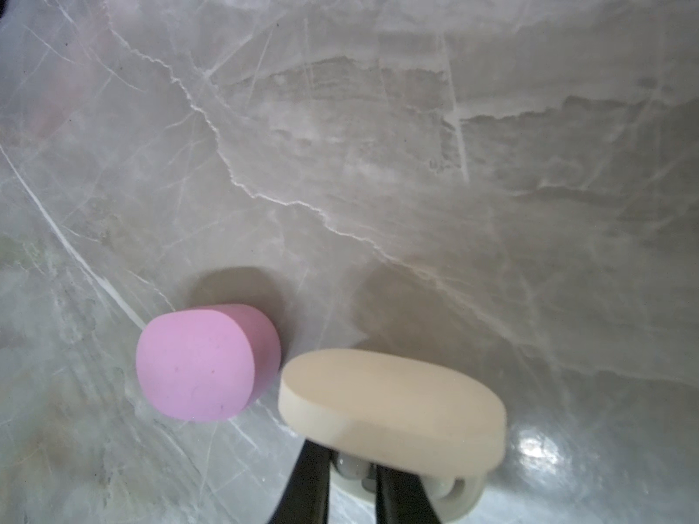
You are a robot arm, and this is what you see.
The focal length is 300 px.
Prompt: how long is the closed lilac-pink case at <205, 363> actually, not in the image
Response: Roughly 6.1 centimeters.

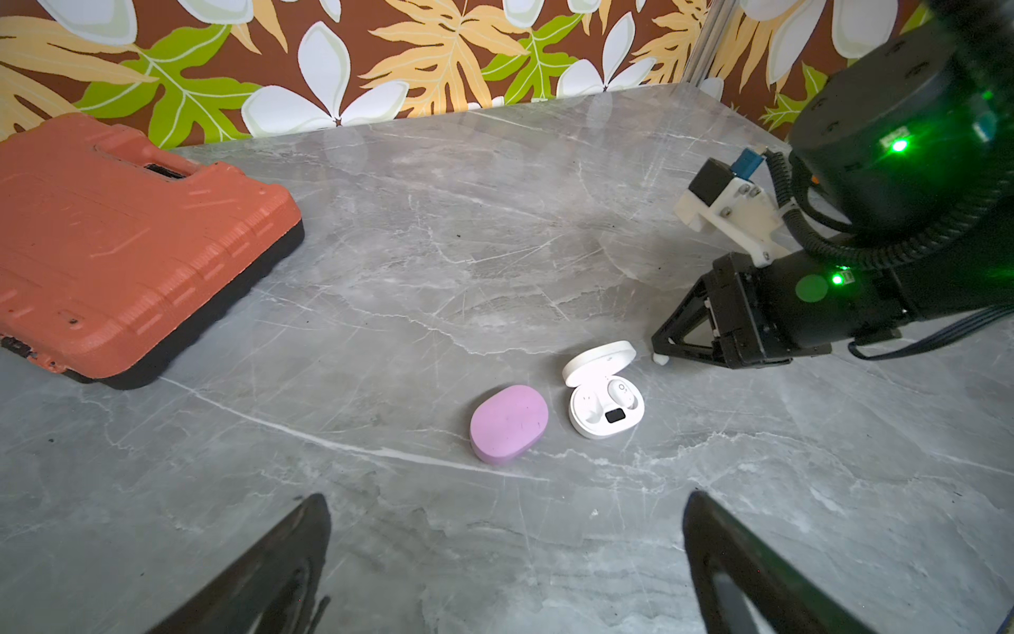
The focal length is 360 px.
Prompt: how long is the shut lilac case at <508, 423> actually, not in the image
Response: Roughly 6.0 centimeters.

